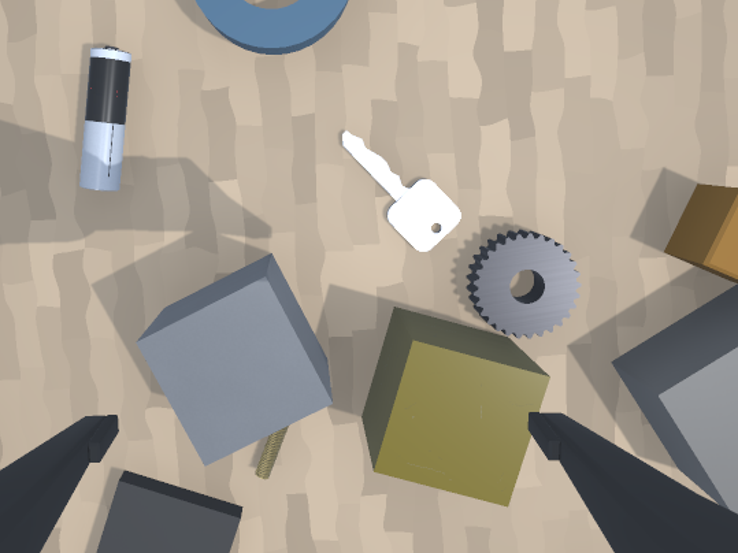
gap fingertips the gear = 5.3 inches
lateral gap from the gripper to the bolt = Left 0.7 inches
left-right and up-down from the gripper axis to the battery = Left 3.0 inches, up 2.5 inches
